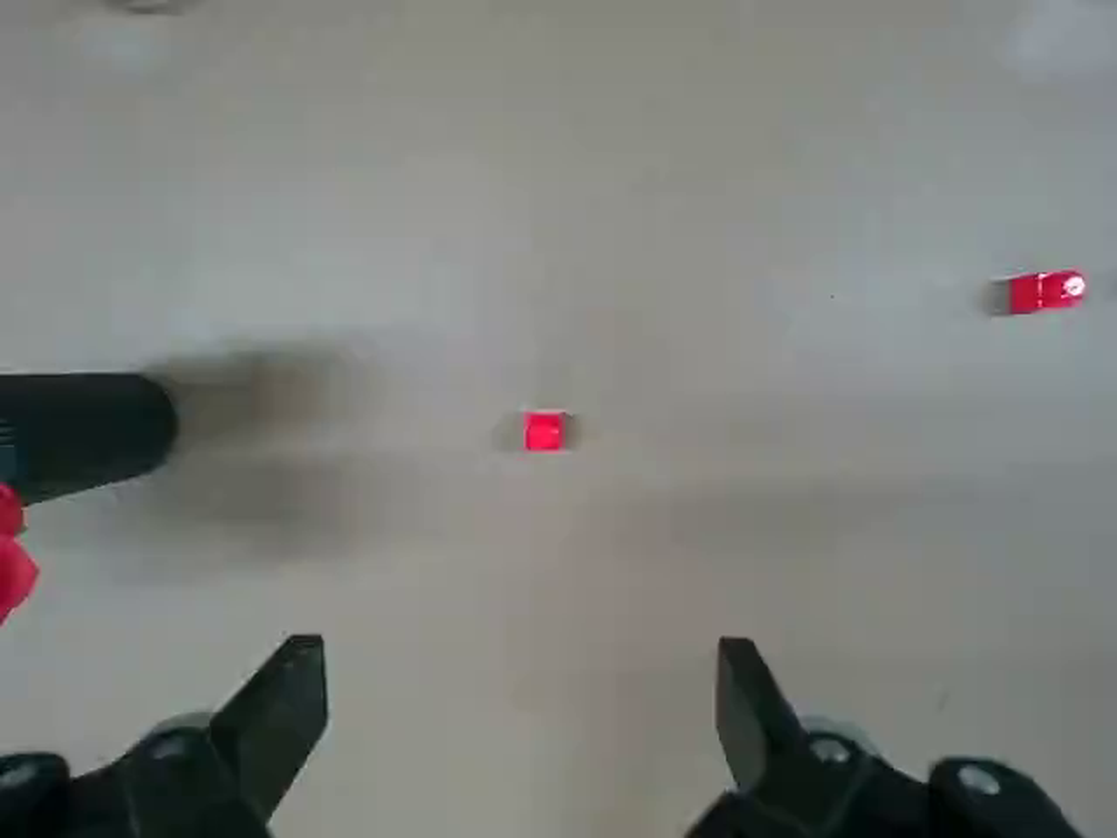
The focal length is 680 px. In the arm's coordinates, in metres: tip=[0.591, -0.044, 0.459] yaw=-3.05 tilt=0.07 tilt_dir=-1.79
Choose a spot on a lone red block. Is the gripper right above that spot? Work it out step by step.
Lone red block: pixel (547, 432)
Going straight down, the gripper lands at: (549, 456)
Gap right in the image ≈ -0.001 m
Gap up in the image ≈ 0.024 m
Image right, in the arm's axes = (cos(yaw), sin(yaw)) = (cos(-3.05), sin(-3.05)) = (-0.996, -0.091)
Image up, in the arm's axes = (-sin(yaw), cos(yaw)) = (0.091, -0.996)
Move = gap right × image right + gap up × image up = -0.001 × (-0.996, -0.091) + 0.024 × (0.091, -0.996) = (0.003, -0.024) m
Goal = tip + move = (0.591, -0.044) + (0.003, -0.024) = (0.594, -0.068) m
Distance to move = √(0.003² + (-0.024)²) = 0.024 m
Lined up (within 0.02 m)? 0.024 ≥ 0.02, so no
